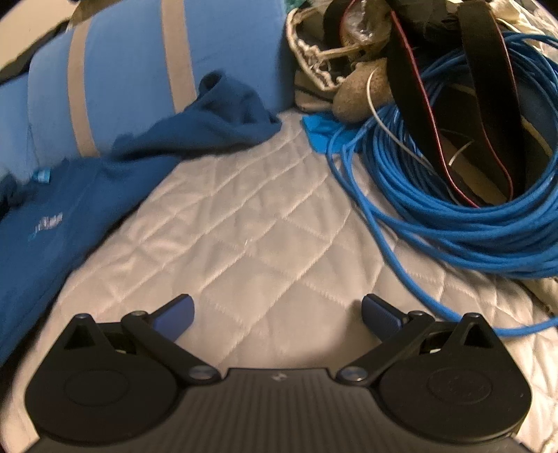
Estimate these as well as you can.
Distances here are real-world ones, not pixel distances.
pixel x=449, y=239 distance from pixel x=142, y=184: 279 millimeters
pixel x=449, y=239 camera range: 148 millimeters
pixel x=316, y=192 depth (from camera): 232 millimeters
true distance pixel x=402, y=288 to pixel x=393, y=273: 14 millimeters
